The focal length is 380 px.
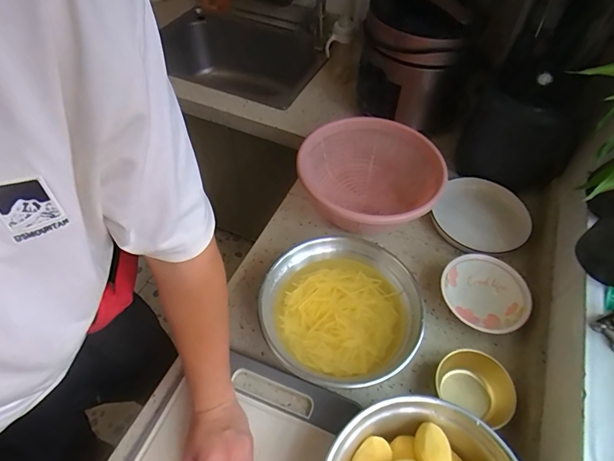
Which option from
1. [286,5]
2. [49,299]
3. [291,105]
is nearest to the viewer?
[49,299]

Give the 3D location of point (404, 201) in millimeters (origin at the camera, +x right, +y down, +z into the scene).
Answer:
(211, -62, 813)

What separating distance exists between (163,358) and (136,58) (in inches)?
35.12

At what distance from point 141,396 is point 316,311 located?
0.61 m

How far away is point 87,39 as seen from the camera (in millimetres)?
227

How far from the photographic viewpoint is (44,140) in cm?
24.4

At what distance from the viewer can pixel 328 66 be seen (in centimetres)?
110.2

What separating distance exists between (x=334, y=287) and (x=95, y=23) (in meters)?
0.51

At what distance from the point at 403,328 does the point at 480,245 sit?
0.30 meters

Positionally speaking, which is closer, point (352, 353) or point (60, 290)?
point (60, 290)

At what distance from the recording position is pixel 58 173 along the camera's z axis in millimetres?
262

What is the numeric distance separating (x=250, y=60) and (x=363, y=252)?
94.5cm

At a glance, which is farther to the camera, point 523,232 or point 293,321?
point 523,232

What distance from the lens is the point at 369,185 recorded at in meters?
0.87

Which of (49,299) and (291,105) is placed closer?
(49,299)

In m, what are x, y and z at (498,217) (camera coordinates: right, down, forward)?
(0.416, -0.027, 0.811)

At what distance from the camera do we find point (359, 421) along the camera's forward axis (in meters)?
0.49

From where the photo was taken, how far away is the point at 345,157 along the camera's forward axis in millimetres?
892

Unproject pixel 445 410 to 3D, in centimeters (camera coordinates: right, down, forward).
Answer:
(18.8, 24.4, 49.7)

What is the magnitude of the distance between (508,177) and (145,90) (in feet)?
2.93

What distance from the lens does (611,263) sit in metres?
0.53

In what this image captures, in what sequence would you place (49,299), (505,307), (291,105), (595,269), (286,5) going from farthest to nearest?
(286,5) > (291,105) > (505,307) > (595,269) > (49,299)

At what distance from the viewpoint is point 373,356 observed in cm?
58.0
